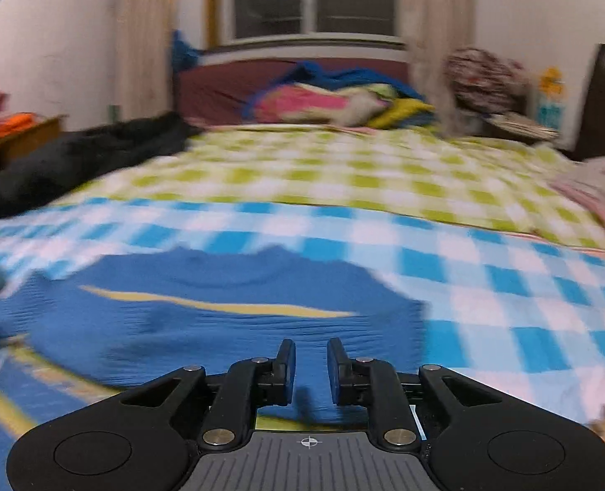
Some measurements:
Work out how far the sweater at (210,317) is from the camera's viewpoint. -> The sweater at (210,317) sits about 0.236 m away.
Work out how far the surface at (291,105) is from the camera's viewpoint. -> The surface at (291,105) sits about 1.545 m away.
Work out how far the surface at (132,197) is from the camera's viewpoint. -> The surface at (132,197) sits about 0.510 m away.
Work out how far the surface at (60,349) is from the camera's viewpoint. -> The surface at (60,349) sits about 0.186 m away.
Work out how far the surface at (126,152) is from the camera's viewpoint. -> The surface at (126,152) sits about 0.736 m away.
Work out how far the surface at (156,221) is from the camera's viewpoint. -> The surface at (156,221) sits about 0.421 m away.
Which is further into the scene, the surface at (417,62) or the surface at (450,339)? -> Looks like the surface at (417,62).
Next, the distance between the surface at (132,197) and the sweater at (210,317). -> approx 0.394 m
